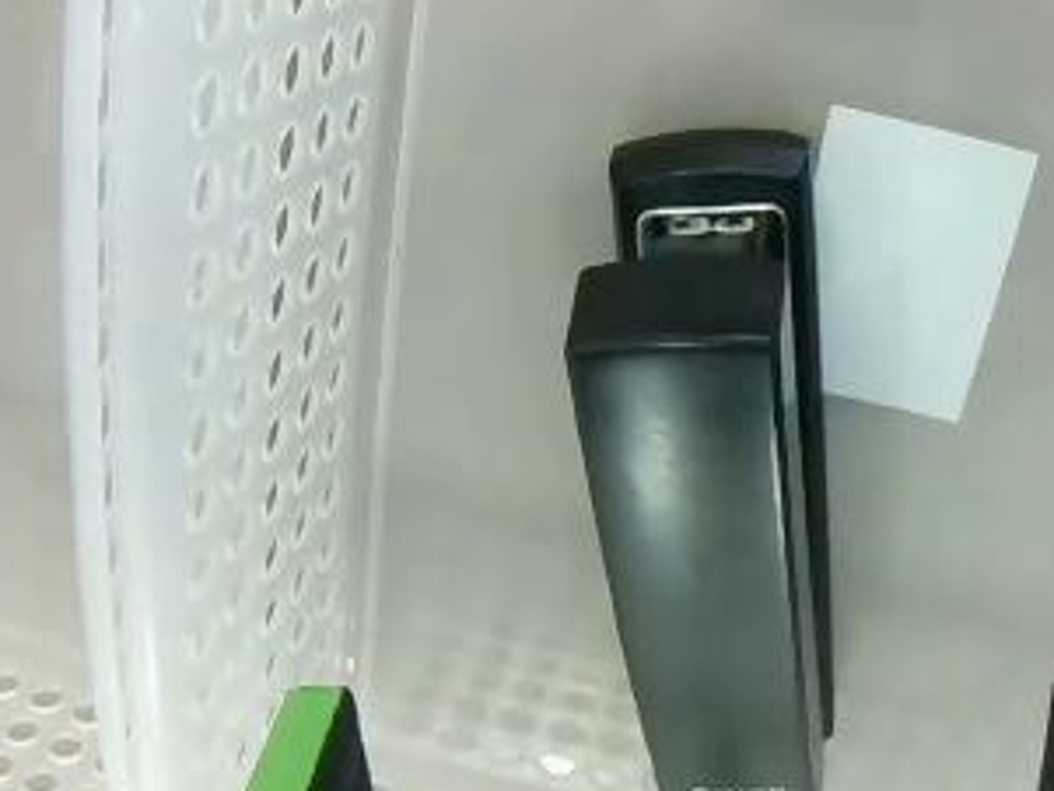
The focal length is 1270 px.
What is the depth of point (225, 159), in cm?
15.9
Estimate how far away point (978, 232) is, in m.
0.21
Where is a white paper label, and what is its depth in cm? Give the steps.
Location: (915, 208)
Opposite edges: (866, 402), (934, 130)
Size in the image = sqrt((934 - 866)^2 + (402 - 130)^2) = 280 px
Real size: about 4.9 cm
Depth = focal length * real size / size in the image = 1270 * 4.9 / 280 = 22.2 cm
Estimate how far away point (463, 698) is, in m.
0.26
